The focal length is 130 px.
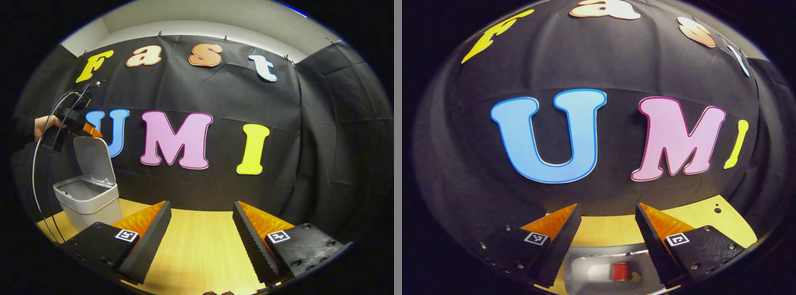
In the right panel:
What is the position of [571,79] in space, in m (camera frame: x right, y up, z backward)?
(-0.070, 0.189, -0.279)

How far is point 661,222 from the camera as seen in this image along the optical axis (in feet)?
0.292

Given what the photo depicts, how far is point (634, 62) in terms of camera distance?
0.860 ft

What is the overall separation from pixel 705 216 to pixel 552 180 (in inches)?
32.30

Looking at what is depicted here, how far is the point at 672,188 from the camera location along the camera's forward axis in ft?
1.523

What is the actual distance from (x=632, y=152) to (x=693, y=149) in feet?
0.755

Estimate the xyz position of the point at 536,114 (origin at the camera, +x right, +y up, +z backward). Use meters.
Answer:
(-0.166, 0.101, -0.310)

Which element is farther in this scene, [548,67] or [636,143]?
[636,143]

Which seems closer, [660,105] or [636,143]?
[660,105]

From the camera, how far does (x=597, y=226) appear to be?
0.542 m

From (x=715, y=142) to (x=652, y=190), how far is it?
338 mm

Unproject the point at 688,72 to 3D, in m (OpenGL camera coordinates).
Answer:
(0.264, 0.267, -0.266)

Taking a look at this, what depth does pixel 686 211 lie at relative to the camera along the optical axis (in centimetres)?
53.8

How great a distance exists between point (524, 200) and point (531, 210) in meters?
0.102

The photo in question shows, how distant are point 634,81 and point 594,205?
1.753 ft

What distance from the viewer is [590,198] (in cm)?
47.9

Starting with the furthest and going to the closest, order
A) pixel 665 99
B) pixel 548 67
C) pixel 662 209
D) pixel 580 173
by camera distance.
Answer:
pixel 662 209 → pixel 580 173 → pixel 665 99 → pixel 548 67

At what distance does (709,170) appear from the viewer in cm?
42.3

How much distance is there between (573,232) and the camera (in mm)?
108

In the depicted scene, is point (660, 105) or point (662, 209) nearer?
point (660, 105)

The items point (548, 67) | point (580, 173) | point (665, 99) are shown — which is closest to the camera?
point (548, 67)

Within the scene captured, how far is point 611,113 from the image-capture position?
32.5 cm

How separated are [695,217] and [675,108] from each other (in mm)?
664
